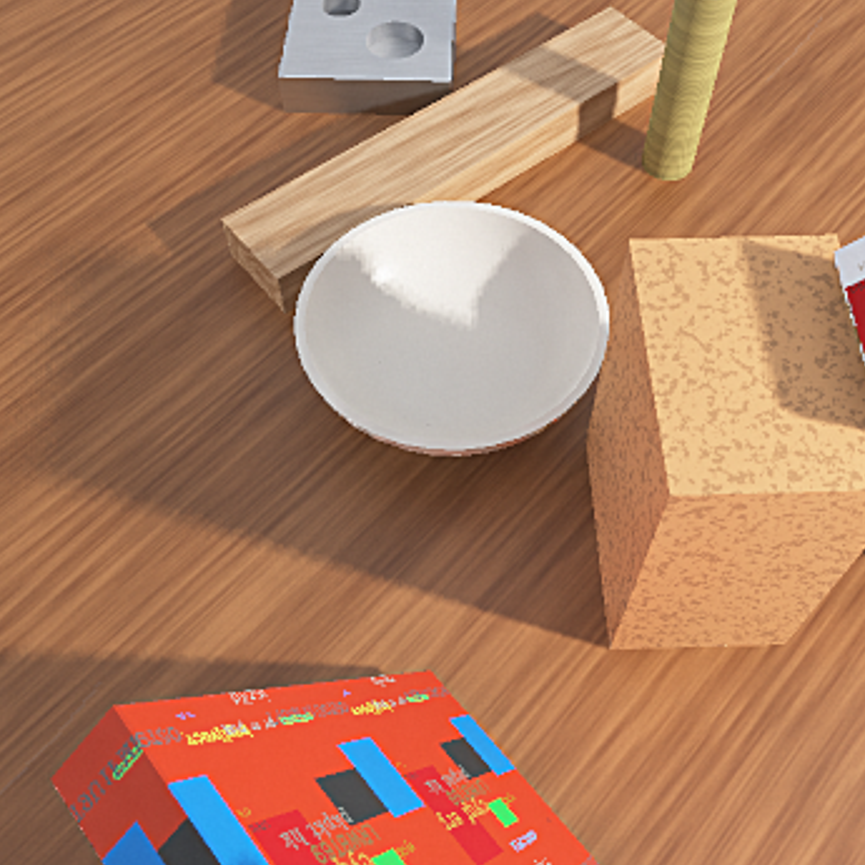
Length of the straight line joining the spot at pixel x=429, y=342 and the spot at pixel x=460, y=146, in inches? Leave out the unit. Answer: 3
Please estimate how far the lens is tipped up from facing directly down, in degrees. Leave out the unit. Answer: 32
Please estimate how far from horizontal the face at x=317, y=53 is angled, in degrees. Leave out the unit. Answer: 0
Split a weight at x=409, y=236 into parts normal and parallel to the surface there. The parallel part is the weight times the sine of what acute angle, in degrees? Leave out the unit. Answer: 63
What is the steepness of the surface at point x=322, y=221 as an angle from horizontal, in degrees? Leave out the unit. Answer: 0
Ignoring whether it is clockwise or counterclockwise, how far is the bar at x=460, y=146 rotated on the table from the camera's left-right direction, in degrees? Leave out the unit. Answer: 38
